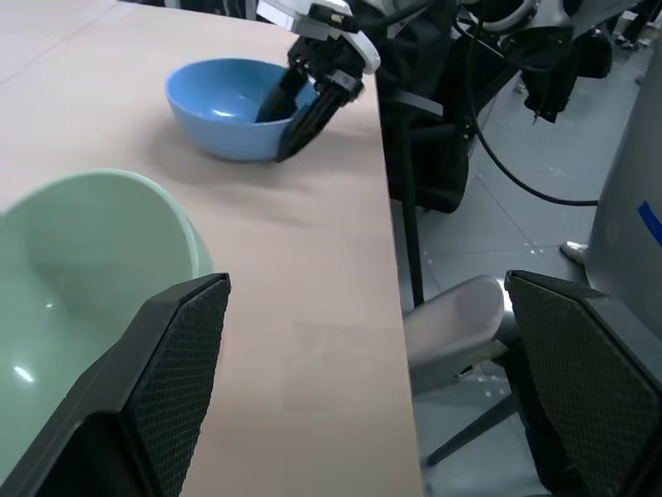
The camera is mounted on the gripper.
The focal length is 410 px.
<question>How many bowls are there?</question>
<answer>Two</answer>
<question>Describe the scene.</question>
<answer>A pale table holds a light green bowl close to the camera and a blue bowl farther back. A black robotic gripper is at the blue bowl, while the dark jaws of the camera's own gripper frame the view, one of them beside the green bowl. Grey floor, cables and other equipment can be seen to the right of the table.</answer>
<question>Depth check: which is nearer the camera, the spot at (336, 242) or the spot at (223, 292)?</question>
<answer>spot at (223, 292)</answer>
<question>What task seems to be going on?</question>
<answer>Robot grippers handling bowls</answer>
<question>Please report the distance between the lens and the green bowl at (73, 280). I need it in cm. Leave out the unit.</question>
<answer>21.1</answer>
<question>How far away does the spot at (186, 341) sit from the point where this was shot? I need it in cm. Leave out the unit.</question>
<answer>7.4</answer>
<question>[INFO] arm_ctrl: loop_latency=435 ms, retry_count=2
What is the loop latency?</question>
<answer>435 ms</answer>
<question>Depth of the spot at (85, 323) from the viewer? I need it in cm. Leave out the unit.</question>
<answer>22.0</answer>
